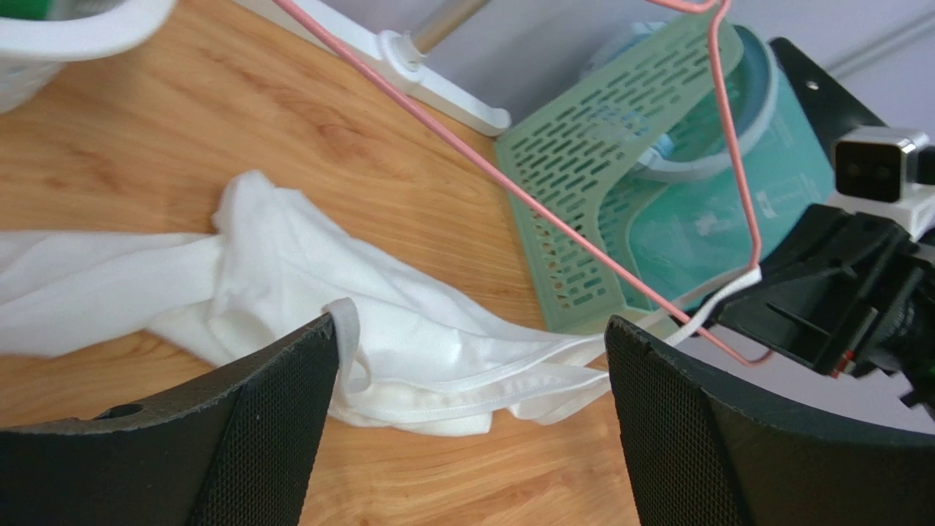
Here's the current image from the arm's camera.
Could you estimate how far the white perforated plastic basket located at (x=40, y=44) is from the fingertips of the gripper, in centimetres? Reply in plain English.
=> The white perforated plastic basket located at (x=40, y=44) is located 15.5 cm from the end effector's fingertips.
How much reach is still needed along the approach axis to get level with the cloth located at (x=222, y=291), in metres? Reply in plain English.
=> Projected onto the approach axis, the distance from the fingertips to the cloth located at (x=222, y=291) comes to 0.049 m.
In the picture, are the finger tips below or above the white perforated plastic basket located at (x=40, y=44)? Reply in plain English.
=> The finger tips appear below the white perforated plastic basket located at (x=40, y=44) in the picture.
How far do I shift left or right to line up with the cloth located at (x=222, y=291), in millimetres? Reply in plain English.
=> The left-right offset of the cloth located at (x=222, y=291) with respect to the end effector is 116 mm to the left.
